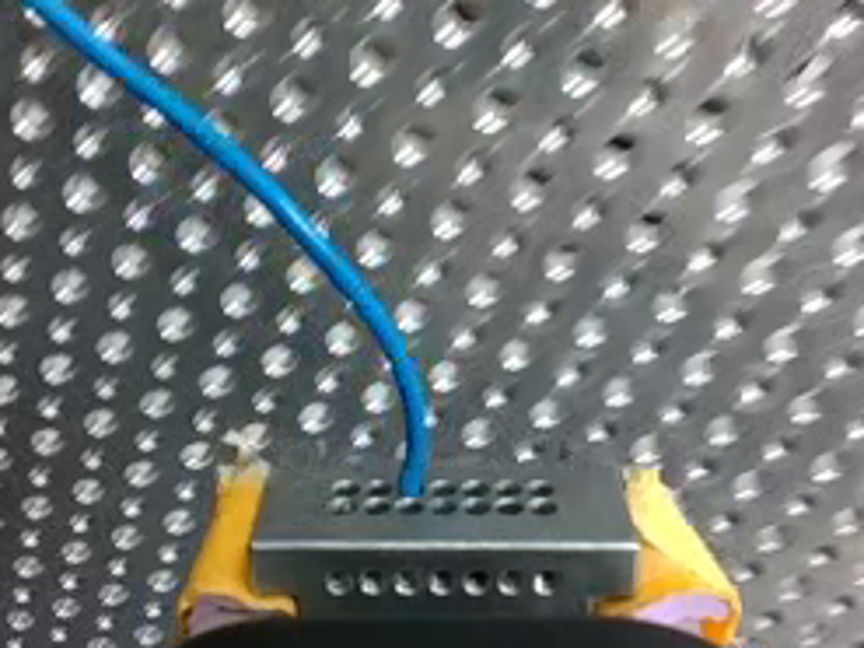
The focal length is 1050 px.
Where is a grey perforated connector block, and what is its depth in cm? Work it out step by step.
Position in the image: (508, 544)
Opposite edges: (257, 535), (634, 535)
Apparent size = 634 - 257 = 377 px
Real size ≈ 3.9 cm
Depth = focal length * real size / apparent size = 1050 * 3.9 / 377 = 10.9 cm
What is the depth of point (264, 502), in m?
0.116
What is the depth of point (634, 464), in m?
0.279
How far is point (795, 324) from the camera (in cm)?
24.7
